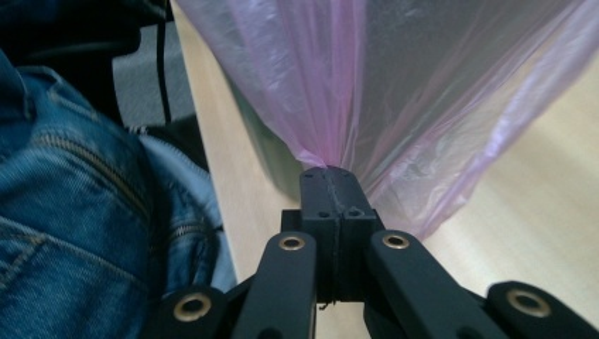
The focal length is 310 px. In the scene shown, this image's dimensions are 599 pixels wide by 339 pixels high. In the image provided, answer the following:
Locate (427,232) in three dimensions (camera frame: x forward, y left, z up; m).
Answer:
(0.223, -0.093, -0.046)

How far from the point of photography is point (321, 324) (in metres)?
0.199

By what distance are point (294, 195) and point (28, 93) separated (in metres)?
0.208

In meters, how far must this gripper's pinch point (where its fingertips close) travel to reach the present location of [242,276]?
0.137

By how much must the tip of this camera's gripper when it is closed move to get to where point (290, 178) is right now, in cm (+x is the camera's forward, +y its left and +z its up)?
(15.4, 1.6, -0.2)

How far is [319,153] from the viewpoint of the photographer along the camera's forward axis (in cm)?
14.2

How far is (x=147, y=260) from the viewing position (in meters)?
0.229

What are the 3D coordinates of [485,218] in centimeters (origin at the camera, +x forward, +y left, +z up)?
(23.6, -14.4, -3.8)

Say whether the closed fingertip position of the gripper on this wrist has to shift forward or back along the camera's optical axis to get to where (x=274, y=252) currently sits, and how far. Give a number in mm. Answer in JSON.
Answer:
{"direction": "back", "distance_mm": 43}

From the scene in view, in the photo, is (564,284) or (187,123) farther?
(187,123)

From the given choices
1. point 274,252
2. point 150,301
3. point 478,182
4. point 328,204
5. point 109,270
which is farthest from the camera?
point 478,182

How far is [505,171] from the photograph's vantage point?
0.848 feet

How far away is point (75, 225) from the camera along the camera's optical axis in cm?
18.5

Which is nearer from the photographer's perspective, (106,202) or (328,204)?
(328,204)

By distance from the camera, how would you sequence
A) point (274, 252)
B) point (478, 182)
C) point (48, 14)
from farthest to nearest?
1. point (48, 14)
2. point (478, 182)
3. point (274, 252)

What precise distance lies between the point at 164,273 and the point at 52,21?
0.335 meters

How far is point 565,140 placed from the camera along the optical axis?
0.275 metres

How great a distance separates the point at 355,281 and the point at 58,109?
23.7cm

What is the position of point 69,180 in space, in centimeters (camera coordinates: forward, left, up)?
(18.7, 14.1, -0.7)

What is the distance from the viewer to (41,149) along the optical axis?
184 millimetres

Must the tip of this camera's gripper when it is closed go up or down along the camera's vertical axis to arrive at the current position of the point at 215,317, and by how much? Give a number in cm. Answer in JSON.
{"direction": "down", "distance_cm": 1.9}

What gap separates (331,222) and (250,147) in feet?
0.710

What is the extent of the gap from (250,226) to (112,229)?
94 millimetres

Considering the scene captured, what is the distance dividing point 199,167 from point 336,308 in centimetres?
22.6

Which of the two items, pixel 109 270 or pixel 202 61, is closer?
pixel 109 270

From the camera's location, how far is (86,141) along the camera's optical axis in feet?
0.679

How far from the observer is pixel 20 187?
0.172 metres
